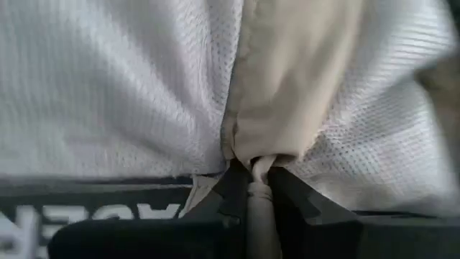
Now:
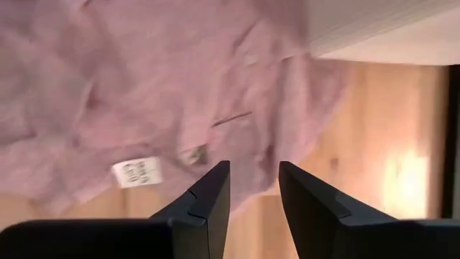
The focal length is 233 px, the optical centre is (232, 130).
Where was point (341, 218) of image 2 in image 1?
on the gripper
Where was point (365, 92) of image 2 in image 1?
out of view
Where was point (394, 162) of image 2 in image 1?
out of view
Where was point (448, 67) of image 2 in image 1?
out of view
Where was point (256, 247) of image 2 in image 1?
out of view
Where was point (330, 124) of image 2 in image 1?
out of view
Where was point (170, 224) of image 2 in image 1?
on the gripper
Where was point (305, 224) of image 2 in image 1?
on the gripper
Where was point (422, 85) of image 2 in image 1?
out of view
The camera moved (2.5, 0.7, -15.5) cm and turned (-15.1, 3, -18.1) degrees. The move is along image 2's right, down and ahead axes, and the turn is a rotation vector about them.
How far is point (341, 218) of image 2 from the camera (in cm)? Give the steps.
Same point in image 1: it moves with the camera, so can't triangulate
Depth by eye ≈ 5.8 cm
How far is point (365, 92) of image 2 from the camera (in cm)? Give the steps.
Same point in image 1: out of view, so can't triangulate
Depth by eye ≈ 34.4 cm
